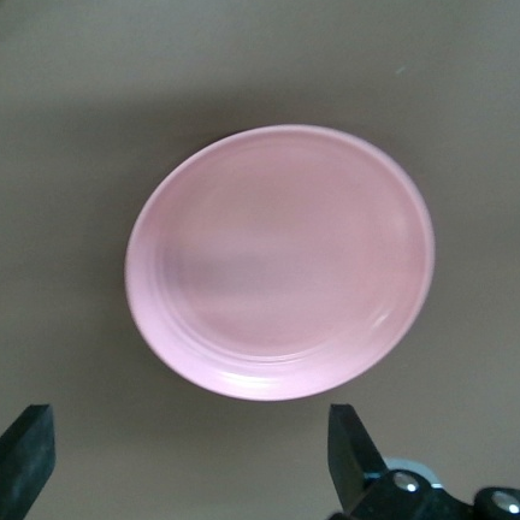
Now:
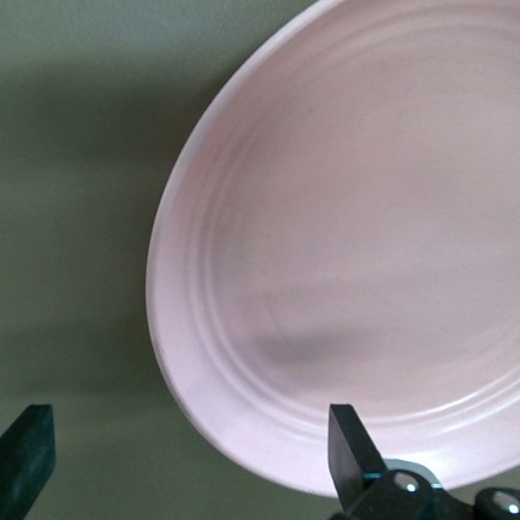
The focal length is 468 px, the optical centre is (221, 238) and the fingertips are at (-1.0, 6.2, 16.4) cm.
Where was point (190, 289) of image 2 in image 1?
[152, 281]
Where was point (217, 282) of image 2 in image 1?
[167, 279]
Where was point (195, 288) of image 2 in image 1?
[155, 281]
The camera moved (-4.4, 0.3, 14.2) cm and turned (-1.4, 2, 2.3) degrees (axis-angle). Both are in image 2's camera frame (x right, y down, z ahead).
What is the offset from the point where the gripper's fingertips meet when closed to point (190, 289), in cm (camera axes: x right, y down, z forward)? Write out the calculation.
Same point in image 1: (152, 281)
Lens distortion: small
With the camera's turn undone = (152, 281) rotated by (1.4, -2, -2.3) degrees = (137, 273)
Disparity in x = 137 - 190 = -53 px
Pixels from centre = 137 - 221 = -84 px
Depth = (focal length * move right - pixels from centre * move ahead) / disparity = (468 * (-4.4) - (-84) * 14.2) / (-53) = (-2059.2 - (-1192.8)) / (-53) = -866.4 / (-53) = 16.3 cm
Right of the camera = (x - centre x) * depth / focal length = (190 - 221) * 16.3 / 468 = -1.1 cm
Down from the camera = (y - centre y) * depth / focal length = (289 - 238) * 16.3 / 468 = 1.8 cm
Offset = (right, down, depth) - fingertips = (-1.1, 1.8, 16.3) - (-1.0, 6.2, 16.4) = (-0.1, -4.4, -0.1) cm
Would the fingertips close on that exact spot? no
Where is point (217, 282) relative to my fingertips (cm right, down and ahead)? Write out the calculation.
Same point in image 1: (167, 279)
Lens distortion: small
With the camera's turn undone = (167, 279) rotated by (1.4, -2, -2.3) degrees = (152, 270)
Disparity in x = 152 - 217 = -65 px
Pixels from centre = 152 - 221 = -69 px
Depth = (focal length * move right - pixels from centre * move ahead) / disparity = (468 * (-4.4) - (-69) * 14.2) / (-65) = (-2059.2 - (-979.8)) / (-65) = -1079.4 / (-65) = 16.6 cm
Right of the camera = (x - centre x) * depth / focal length = (217 - 221) * 16.6 / 468 = -0.1 cm
Down from the camera = (y - centre y) * depth / focal length = (282 - 238) * 16.6 / 468 = 1.6 cm
Offset = (right, down, depth) - fingertips = (-0.1, 1.6, 16.6) - (-1.0, 6.2, 16.4) = (0.9, -4.6, 0.2) cm
Would the fingertips close on that exact spot? no
